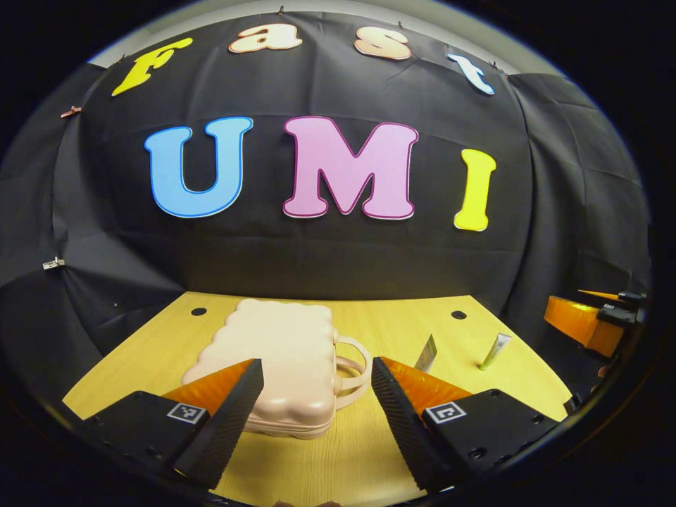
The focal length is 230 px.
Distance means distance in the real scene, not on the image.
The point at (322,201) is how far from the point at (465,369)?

592mm

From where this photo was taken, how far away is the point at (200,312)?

575mm

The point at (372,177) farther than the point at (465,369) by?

164mm

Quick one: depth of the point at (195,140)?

446mm

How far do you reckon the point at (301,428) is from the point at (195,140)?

737mm

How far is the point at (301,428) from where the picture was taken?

204mm

